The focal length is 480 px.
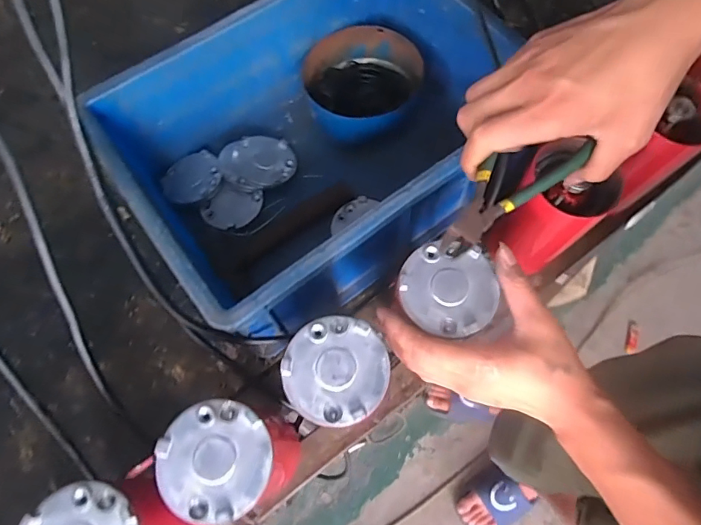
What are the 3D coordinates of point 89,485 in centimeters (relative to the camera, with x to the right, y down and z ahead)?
(-17.0, 14.6, 31.7)

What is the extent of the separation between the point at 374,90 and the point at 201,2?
344 millimetres

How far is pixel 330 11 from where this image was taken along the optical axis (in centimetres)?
57.3

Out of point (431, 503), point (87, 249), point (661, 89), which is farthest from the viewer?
point (431, 503)

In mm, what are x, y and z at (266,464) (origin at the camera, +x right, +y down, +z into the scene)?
(-55, 134, 317)

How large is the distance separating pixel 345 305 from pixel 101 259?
0.308 meters

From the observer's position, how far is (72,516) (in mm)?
308

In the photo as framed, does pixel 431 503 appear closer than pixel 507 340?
No

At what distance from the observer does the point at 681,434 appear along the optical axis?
0.441 metres

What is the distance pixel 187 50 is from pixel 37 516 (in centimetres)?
42.7

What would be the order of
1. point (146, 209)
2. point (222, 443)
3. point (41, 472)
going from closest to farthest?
point (222, 443), point (146, 209), point (41, 472)

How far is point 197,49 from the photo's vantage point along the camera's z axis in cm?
50.5

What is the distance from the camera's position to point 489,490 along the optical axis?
45.58 inches

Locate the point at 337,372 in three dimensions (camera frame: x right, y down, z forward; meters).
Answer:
(-0.009, 0.078, 0.337)

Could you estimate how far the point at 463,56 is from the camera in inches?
21.35

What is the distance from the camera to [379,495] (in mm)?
1193

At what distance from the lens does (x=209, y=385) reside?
505mm

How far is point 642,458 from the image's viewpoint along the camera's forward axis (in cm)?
30.5

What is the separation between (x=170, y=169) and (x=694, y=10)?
53.4 centimetres

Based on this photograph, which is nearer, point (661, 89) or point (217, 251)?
point (661, 89)

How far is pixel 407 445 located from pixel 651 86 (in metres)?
1.118

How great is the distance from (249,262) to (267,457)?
0.835 feet

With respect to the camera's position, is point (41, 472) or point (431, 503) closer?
point (41, 472)
